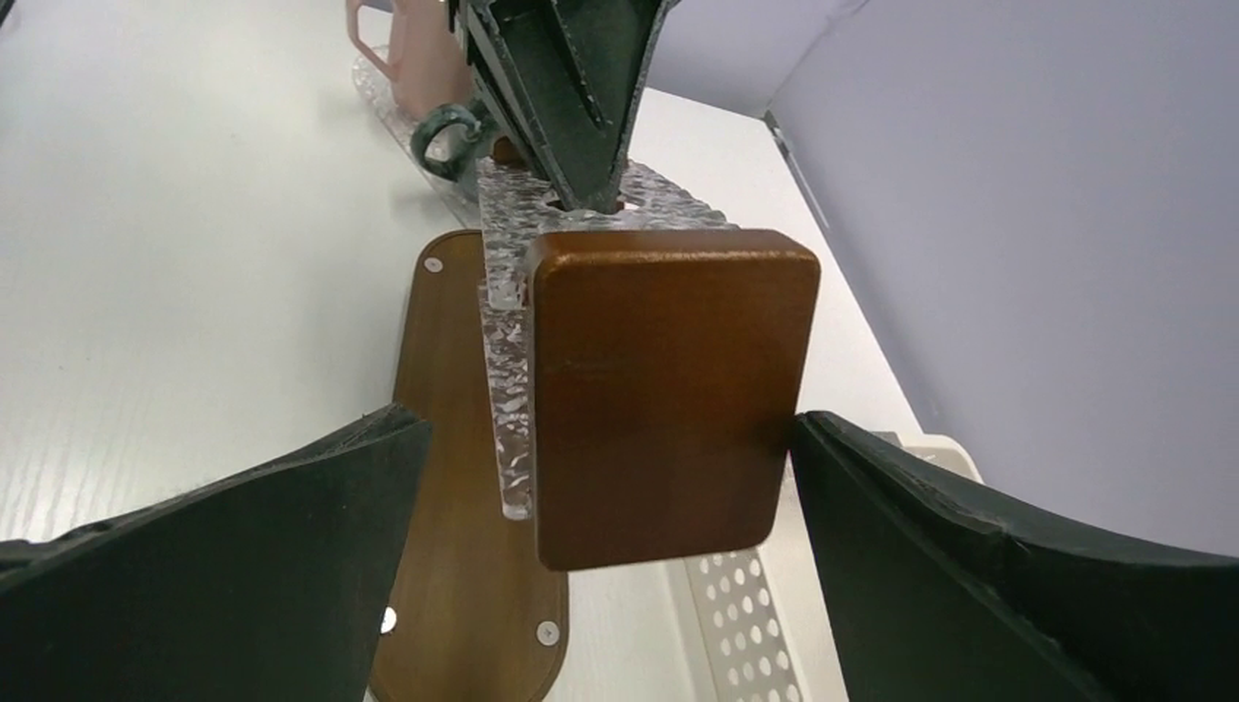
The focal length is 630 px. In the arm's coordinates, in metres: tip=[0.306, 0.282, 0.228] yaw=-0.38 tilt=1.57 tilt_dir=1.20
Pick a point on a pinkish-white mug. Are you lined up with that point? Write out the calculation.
Pinkish-white mug: pixel (424, 66)
Spot straight below the gripper: (604, 425)
Gap right in the image ≈ -0.088 m
Gap up in the image ≈ 0.376 m
Image right, in the arm's axes = (cos(yaw), sin(yaw)) = (cos(-0.38), sin(-0.38)) = (0.929, -0.371)
Image up, in the arm's axes = (-sin(yaw), cos(yaw)) = (0.371, 0.929)
Move = gap right * image right + gap up * image up = -0.088 * (0.929, -0.371) + 0.376 * (0.371, 0.929) = (0.058, 0.382) m
New position = tip + move = (0.306, 0.282) + (0.058, 0.382) = (0.364, 0.664) m
Length of the move = sqrt(0.058^2 + 0.382^2) = 0.386 m
Lined up (within 0.02 m)? 0.386 >= 0.02, so no
